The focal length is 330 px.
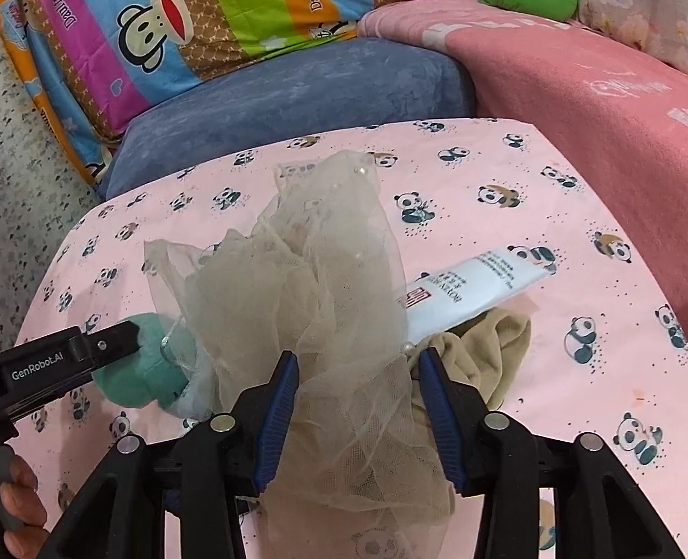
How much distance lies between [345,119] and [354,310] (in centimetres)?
48.4

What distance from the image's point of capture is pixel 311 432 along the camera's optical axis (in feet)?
0.381

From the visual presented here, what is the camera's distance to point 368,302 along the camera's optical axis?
0.134 m

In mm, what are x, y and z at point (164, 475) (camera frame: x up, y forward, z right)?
(-49, 63, -46)

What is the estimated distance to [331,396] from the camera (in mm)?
118

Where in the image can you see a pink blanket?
(624,101)

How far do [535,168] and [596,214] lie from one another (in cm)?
7.4

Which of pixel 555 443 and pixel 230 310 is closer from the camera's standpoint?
pixel 555 443

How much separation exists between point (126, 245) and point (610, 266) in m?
0.446

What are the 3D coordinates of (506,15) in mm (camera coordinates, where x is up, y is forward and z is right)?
(711, 590, 423)

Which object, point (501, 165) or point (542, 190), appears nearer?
point (542, 190)

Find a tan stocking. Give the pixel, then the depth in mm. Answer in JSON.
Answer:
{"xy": [486, 351], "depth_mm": 138}

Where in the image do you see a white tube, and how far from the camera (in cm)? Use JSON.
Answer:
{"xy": [470, 293], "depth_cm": 14.9}

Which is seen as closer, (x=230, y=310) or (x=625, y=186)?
(x=230, y=310)

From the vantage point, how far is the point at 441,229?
8.92 inches

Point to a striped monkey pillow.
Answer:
[209,0]

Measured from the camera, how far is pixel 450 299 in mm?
150

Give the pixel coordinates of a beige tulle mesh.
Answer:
(315, 304)

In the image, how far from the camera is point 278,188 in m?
0.292

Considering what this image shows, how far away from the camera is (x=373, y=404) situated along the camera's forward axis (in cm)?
11.7

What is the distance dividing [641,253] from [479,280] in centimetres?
34.7

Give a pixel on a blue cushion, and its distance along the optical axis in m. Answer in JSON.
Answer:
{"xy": [283, 101], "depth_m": 0.489}

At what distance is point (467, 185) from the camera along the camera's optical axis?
25.2 cm
